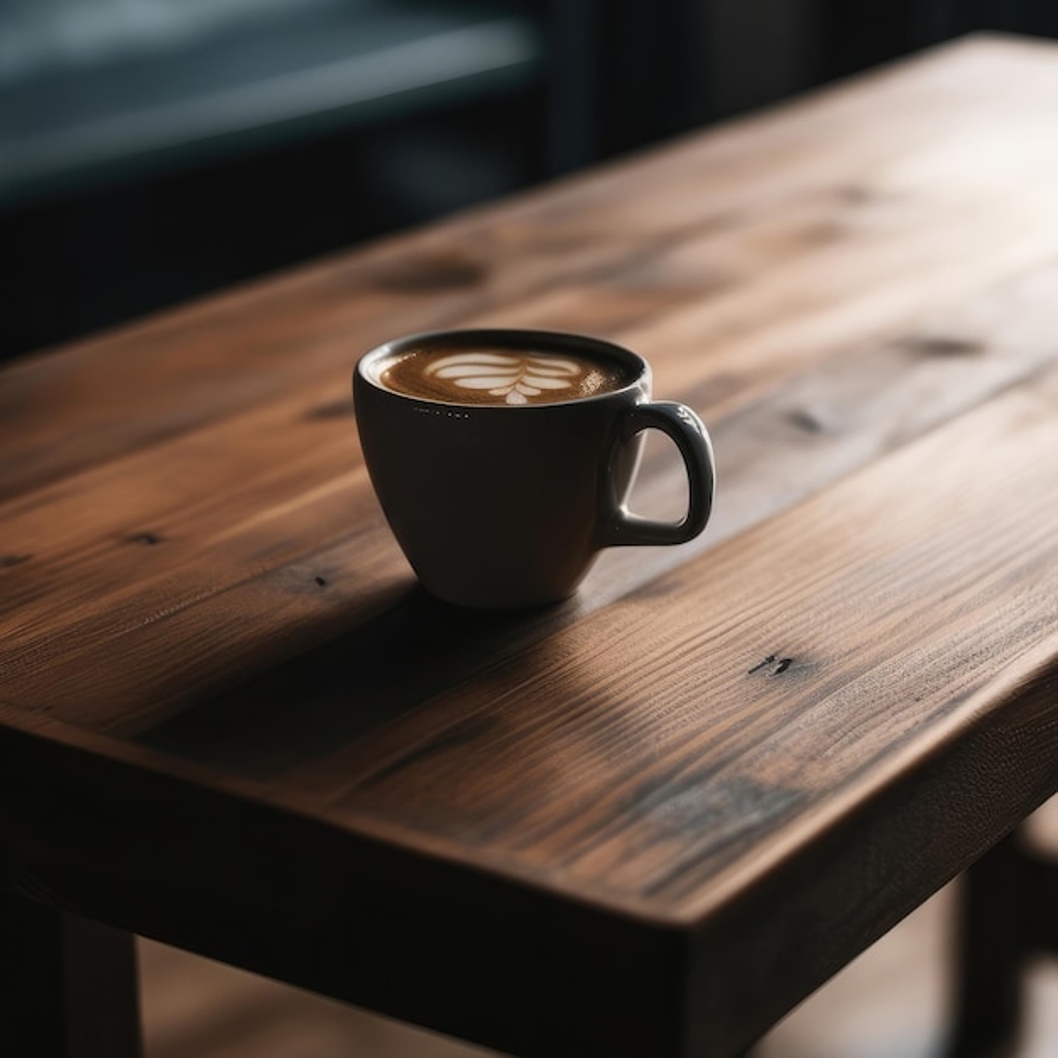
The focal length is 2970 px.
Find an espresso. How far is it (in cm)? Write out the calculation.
Pixel: (502, 374)
Endpoints: (377, 374), (631, 377)
Size in the image = √((631 - 377)² + (377 - 374)²) = 254 px
Real size ≈ 8.2 cm
Depth = focal length × real size / size in the image = 2970 × 8.2 / 254 = 95.9 cm
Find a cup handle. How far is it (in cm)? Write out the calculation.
Pixel: (695, 474)
Endpoints: (651, 543), (683, 404)
Size in the image = √((683 - 651)² + (543 - 404)²) = 143 px
Real size ≈ 4.4 cm
Depth = focal length × real size / size in the image = 2970 × 4.4 / 143 = 91.4 cm
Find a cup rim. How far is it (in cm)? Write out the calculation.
Pixel: (507, 342)
Endpoints: (359, 362), (649, 365)
Size in the image = √((649 - 359)² + (365 - 362)²) = 290 px
Real size ≈ 9.6 cm
Depth = focal length × real size / size in the image = 2970 × 9.6 / 290 = 98.3 cm
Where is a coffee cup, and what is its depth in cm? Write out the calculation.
Pixel: (516, 458)
Endpoints: (360, 435), (712, 489)
Size in the image = √((712 - 360)² + (489 - 435)²) = 356 px
Real size ≈ 11.2 cm
Depth = focal length × real size / size in the image = 2970 × 11.2 / 356 = 93.4 cm
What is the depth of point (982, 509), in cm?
102.9
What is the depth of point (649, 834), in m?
0.813
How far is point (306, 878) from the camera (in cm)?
83.1
